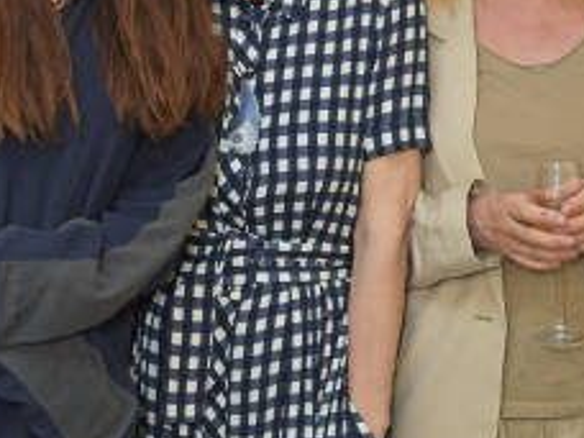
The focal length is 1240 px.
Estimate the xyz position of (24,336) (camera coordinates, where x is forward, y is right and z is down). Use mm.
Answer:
(1390, -289, 126)

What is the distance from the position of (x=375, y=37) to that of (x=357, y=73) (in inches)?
2.1

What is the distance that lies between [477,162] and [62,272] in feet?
1.89

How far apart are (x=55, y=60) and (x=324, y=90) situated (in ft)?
1.19

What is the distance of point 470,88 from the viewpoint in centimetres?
165

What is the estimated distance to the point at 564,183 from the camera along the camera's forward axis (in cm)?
152

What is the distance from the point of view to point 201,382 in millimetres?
1638

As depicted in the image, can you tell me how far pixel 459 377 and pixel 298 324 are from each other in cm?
23

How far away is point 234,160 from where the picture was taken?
1.60m

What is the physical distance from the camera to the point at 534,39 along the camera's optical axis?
5.56ft

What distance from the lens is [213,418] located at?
1.64 meters

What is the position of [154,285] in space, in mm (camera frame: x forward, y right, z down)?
(1547, -166, 80)

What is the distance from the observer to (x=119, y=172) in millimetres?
1458

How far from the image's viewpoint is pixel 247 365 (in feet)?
5.33

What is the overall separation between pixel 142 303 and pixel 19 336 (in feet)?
0.91

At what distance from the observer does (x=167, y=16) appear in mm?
1454

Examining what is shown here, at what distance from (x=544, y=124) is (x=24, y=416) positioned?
759 millimetres

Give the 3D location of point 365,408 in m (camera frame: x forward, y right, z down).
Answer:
(1.64, 0.10, 0.25)
